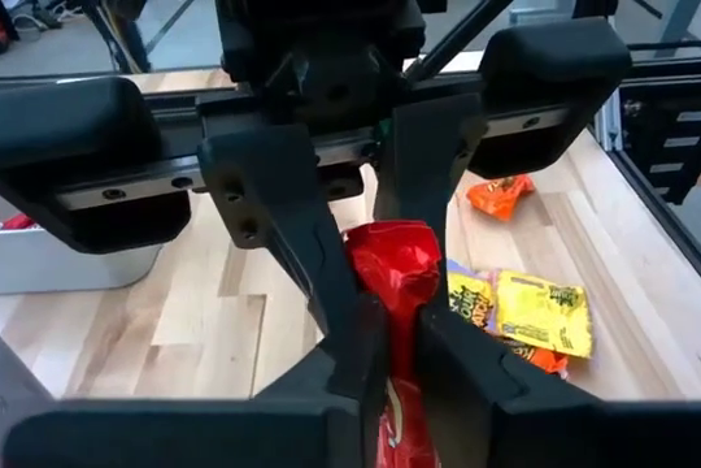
> Could you check whether the gripper is right or left of the orange candy packet @ (x=492, y=195) in this image?
left
> the move from the red packet @ (x=393, y=251) to the orange candy packet @ (x=492, y=195) in camera left/right, up/down, forward/back? Measure in centimeters. Use signs: + is right and up and forward.
(11.6, 4.4, 29.4)
